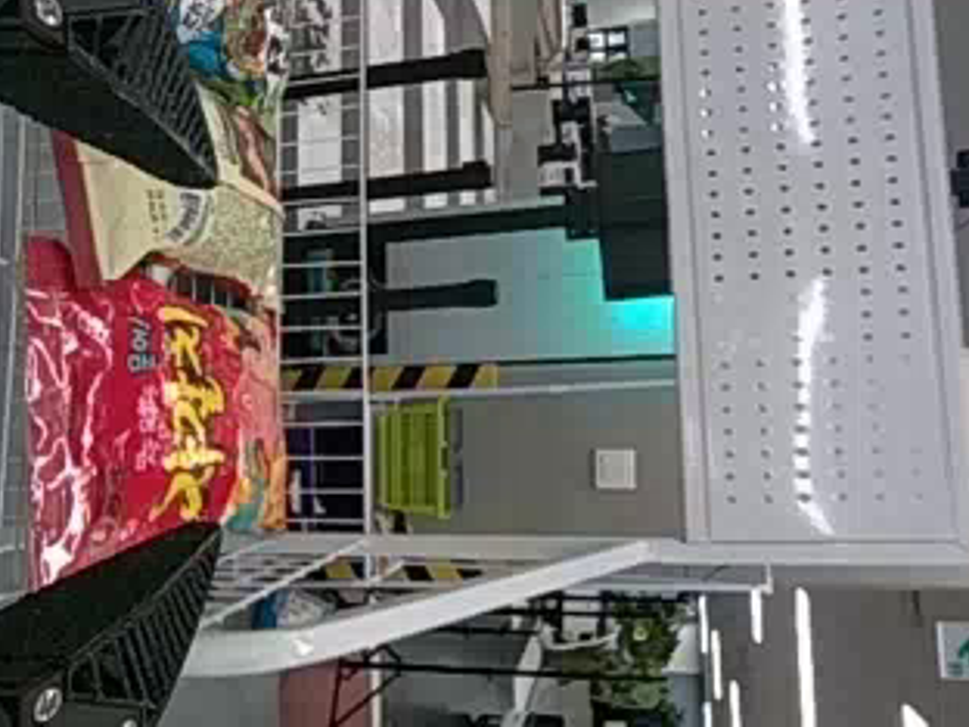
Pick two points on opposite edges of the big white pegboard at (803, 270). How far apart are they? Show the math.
True span: about 19.7 cm
Opposite edges: (674, 279), (953, 261)
Span in the image = sqrt((953 - 674)^2 + (279 - 261)^2) = 280 px
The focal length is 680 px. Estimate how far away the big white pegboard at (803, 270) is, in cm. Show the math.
Distance = focal length * true span / span in the image = 680 * 19.7 / 280 = 47.8 cm
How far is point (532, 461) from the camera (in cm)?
214.0
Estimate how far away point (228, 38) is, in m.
0.464
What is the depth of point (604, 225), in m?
1.473
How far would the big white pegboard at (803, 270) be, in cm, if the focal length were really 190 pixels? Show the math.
Distance = focal length * true span / span in the image = 190 * 19.7 / 280 = 13.4 cm
